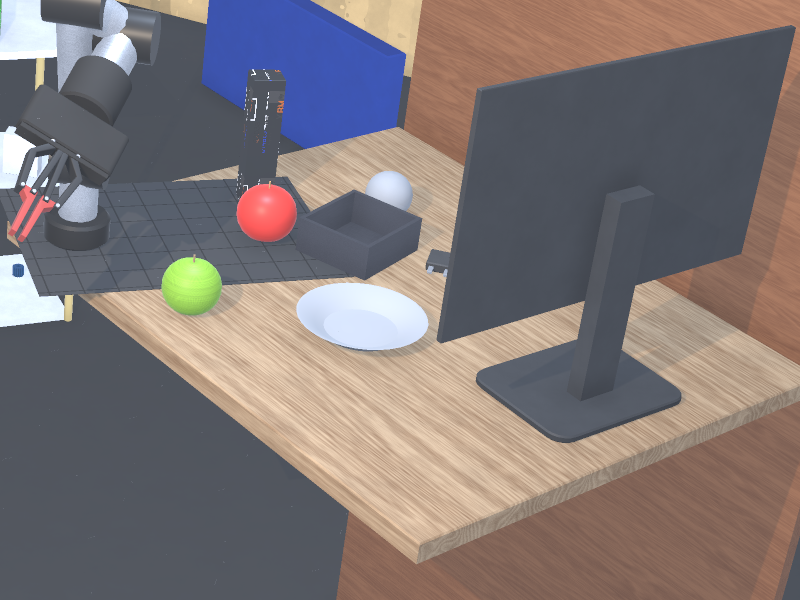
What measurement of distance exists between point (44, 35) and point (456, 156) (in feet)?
4.32

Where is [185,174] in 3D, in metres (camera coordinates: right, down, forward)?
(-0.537, -0.314, 4.973)

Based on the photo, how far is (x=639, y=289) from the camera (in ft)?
8.86

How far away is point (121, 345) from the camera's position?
4220mm

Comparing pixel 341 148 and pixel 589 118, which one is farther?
pixel 341 148

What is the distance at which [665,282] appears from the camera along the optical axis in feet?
9.03

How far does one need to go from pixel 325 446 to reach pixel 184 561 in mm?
1401

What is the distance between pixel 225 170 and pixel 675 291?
2.180 feet

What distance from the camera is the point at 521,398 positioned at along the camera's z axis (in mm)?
2393

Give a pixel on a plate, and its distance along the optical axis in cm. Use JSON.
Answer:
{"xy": [362, 316], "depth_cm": 252.9}

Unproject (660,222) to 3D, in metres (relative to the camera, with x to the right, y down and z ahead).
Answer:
(0.313, -0.093, 2.386)

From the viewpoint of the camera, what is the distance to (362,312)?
2538 millimetres

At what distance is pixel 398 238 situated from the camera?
2655 mm

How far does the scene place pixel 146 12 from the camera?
94.75 inches

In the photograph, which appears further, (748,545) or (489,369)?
(748,545)

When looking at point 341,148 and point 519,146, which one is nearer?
point 519,146

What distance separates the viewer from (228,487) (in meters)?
3.82

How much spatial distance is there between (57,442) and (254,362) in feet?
5.13

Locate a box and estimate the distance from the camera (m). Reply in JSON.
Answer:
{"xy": [261, 129], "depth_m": 2.710}
